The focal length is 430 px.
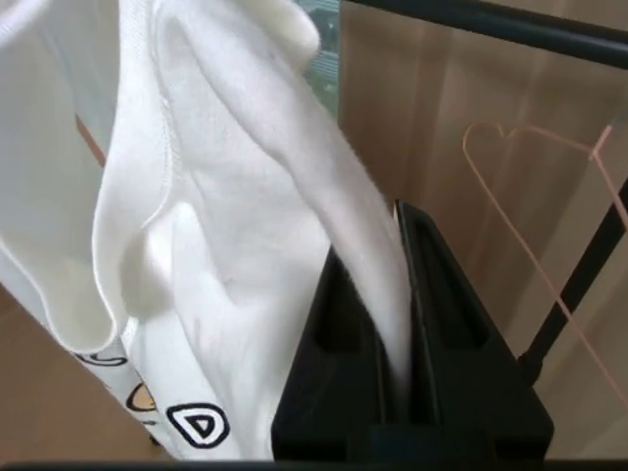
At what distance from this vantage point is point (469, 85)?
1.778 feet

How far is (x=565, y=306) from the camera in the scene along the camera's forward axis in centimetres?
40.4

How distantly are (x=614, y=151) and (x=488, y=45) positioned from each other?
0.198 metres

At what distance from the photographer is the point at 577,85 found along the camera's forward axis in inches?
18.36

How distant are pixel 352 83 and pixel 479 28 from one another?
360 mm

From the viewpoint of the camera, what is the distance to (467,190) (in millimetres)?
642

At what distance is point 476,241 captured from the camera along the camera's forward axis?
28.45 inches

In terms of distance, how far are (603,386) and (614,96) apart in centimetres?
53.9

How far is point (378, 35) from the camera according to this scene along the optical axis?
23.16 inches

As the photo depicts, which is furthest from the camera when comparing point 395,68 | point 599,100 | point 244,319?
point 395,68

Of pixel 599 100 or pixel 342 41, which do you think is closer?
pixel 599 100

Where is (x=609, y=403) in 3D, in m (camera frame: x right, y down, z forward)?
(0.533, 0.305, 0.714)

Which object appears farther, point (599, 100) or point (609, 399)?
point (609, 399)

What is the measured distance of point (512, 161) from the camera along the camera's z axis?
577mm

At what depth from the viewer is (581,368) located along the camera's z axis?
749mm

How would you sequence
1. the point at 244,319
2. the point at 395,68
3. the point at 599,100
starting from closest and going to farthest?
the point at 244,319, the point at 599,100, the point at 395,68

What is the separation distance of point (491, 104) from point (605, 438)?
2.296ft

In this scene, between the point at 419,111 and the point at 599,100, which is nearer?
the point at 599,100

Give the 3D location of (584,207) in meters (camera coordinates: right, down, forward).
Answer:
(0.360, -0.038, 0.533)

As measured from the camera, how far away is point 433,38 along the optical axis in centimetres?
53.9

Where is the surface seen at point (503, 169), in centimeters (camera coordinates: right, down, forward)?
(27.5, -9.6, 59.2)

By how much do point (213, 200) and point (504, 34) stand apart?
26.2 cm

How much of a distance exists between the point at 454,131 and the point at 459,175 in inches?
2.91
